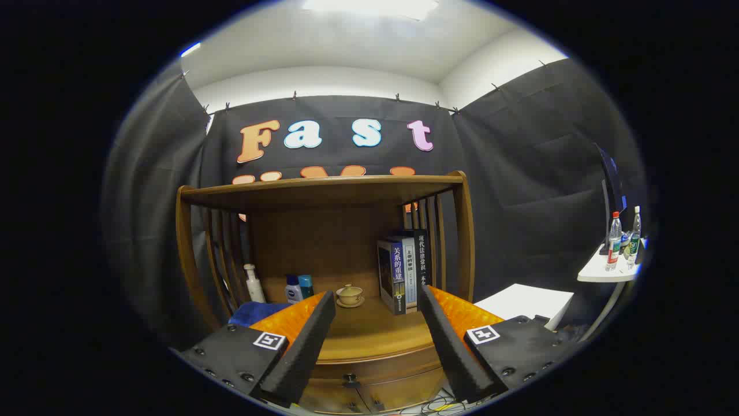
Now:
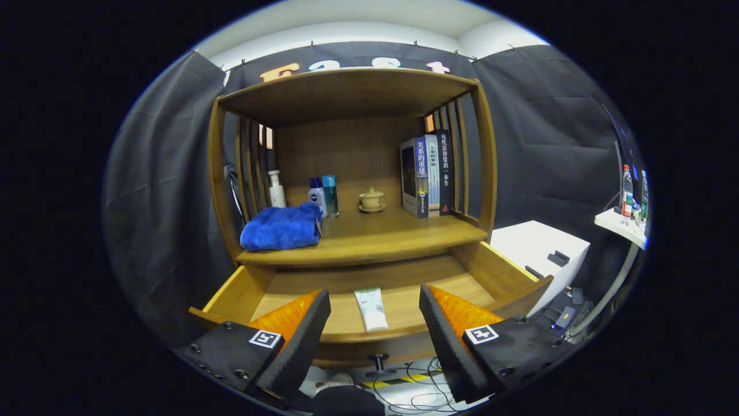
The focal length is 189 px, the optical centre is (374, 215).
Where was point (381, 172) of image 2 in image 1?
[358, 264]
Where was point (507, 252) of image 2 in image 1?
hidden
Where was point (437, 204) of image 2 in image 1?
[415, 302]
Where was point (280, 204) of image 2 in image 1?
[259, 298]
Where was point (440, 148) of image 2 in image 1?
[417, 251]
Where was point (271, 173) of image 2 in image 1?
[247, 268]
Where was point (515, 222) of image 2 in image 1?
[496, 290]
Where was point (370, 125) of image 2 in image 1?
[347, 215]
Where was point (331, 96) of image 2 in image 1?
[302, 198]
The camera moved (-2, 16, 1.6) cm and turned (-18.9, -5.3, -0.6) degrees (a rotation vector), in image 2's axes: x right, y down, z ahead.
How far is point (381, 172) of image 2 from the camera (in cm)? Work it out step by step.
Match in image 1: (358, 264)
Lens distortion: too large to triangulate
Depth ≈ 66.8 cm
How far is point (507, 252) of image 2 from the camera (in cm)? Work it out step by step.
Match in image 1: hidden, so can't triangulate
Depth ≈ 47.2 cm
